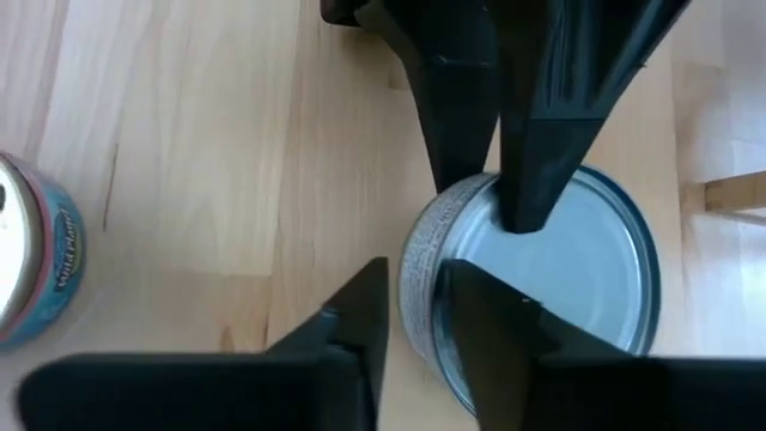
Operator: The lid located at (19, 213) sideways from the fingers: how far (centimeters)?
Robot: left by 11.5 centimeters
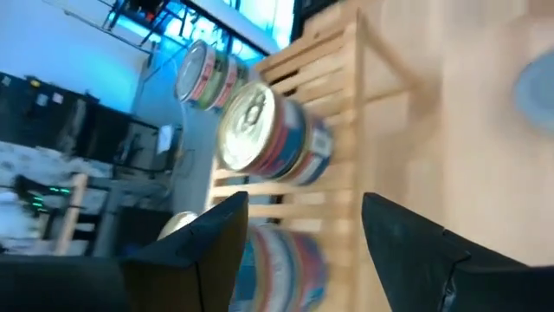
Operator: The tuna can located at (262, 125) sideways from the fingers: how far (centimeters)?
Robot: left by 2.4 centimeters
